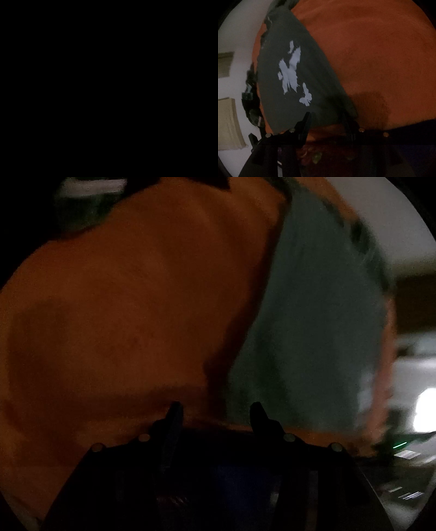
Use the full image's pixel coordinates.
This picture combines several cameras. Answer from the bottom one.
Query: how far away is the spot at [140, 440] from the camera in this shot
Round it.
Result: About 8 cm.
